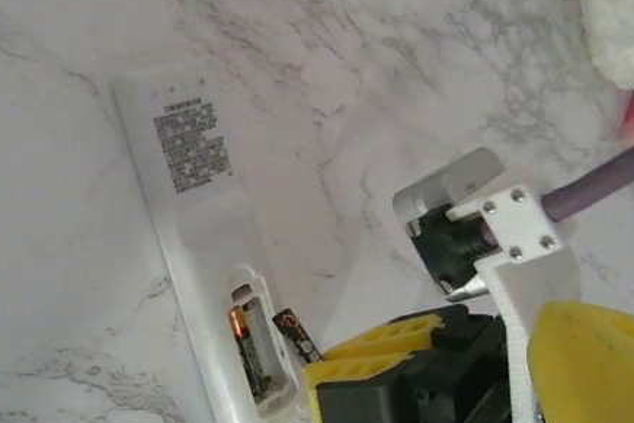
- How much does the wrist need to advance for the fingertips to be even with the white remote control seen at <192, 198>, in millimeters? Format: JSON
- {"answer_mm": 139}
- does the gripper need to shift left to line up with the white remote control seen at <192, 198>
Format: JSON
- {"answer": true}
